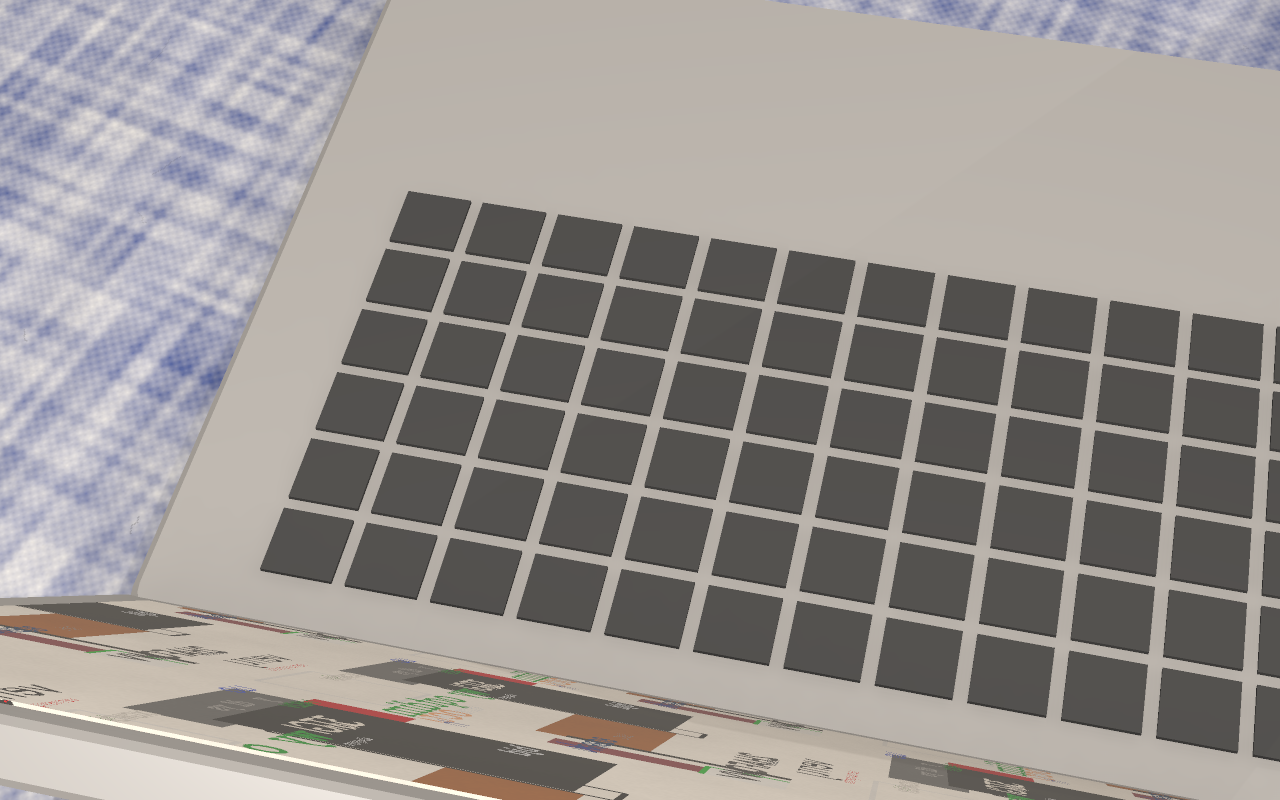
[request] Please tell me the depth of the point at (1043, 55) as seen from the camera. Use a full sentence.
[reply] The camera is separated from the point at (1043, 55) by 52.4 centimetres.
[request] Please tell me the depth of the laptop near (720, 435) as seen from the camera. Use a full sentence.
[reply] The camera is separated from the laptop near (720, 435) by 45.6 centimetres.
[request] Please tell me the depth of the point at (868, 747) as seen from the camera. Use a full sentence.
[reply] The camera is separated from the point at (868, 747) by 38.1 centimetres.
